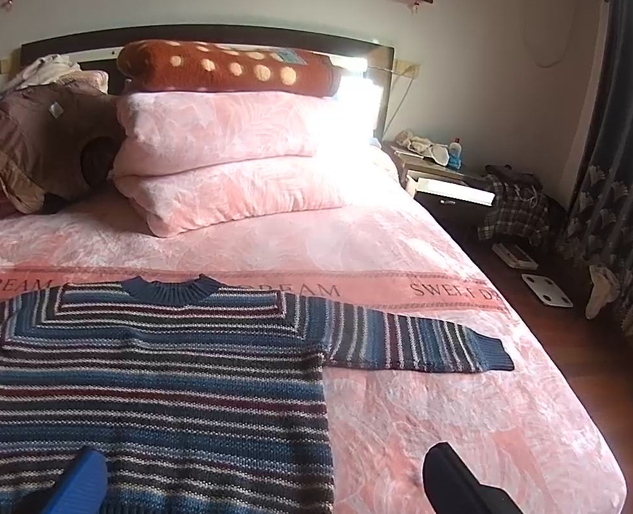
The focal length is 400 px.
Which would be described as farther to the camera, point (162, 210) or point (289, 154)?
point (289, 154)

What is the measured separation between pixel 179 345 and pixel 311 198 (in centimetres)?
65.7

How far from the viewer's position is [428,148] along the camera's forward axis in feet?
7.003

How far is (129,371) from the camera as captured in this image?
53.0 centimetres

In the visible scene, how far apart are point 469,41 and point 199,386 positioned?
2.403 metres

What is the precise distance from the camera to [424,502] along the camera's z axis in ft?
1.372

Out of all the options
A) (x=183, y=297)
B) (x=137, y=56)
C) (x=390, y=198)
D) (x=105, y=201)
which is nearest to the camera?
(x=183, y=297)

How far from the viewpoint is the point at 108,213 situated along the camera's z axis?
0.993m

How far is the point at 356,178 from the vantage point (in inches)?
52.73

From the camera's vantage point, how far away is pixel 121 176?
100.9 centimetres

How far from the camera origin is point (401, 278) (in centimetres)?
92.1

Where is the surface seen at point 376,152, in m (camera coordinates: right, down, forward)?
(0.289, -0.500, 1.817)

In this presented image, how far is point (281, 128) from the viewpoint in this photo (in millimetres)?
1007

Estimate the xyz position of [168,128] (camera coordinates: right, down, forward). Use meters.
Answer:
(-0.317, -0.301, 0.815)

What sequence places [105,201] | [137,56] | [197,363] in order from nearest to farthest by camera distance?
1. [197,363]
2. [137,56]
3. [105,201]

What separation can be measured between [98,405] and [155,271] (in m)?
0.367

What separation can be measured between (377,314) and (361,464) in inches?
13.38

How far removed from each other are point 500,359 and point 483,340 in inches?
2.21

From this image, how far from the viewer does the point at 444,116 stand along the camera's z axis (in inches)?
87.63

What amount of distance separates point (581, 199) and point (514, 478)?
2.528 meters

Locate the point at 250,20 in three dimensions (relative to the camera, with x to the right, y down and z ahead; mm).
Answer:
(-288, -1260, 1787)

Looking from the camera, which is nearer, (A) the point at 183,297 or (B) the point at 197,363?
(B) the point at 197,363
